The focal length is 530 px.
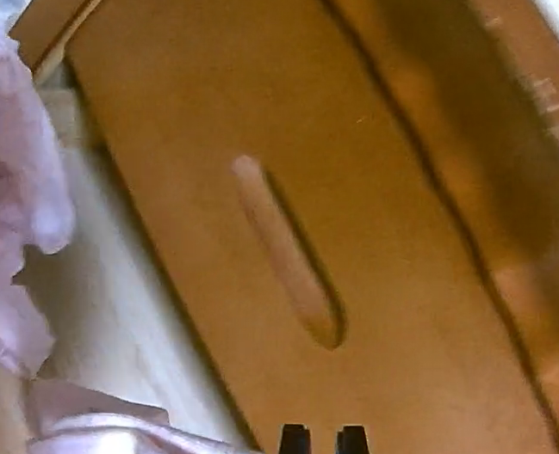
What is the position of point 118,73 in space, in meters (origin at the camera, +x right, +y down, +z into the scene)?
(-0.099, -0.096, 0.306)

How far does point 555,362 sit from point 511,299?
0.04 m

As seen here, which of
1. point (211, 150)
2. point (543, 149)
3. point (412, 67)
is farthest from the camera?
point (211, 150)

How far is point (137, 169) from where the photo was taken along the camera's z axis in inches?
12.27

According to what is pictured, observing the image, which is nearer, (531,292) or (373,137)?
(531,292)

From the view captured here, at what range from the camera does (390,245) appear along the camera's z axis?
0.24m

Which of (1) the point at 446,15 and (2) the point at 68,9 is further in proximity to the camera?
(2) the point at 68,9

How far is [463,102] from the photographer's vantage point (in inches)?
8.44

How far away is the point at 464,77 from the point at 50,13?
0.25m

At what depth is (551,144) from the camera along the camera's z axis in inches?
7.78

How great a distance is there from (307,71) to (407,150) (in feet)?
0.20

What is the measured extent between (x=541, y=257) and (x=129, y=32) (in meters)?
0.26

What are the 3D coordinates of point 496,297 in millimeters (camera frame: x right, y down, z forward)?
(96, 30, 219)

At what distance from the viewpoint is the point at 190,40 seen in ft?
0.91

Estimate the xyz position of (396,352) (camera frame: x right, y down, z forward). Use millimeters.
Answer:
(57, 60, 248)

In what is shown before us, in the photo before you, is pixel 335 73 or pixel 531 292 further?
pixel 335 73

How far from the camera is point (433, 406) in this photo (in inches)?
9.52

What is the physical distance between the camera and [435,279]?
0.23 metres

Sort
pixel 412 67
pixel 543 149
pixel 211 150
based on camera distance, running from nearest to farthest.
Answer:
1. pixel 543 149
2. pixel 412 67
3. pixel 211 150

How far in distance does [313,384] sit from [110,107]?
0.21 meters

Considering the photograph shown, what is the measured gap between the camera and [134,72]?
300 millimetres

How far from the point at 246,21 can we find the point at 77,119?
133 mm

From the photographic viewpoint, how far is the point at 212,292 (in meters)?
0.30
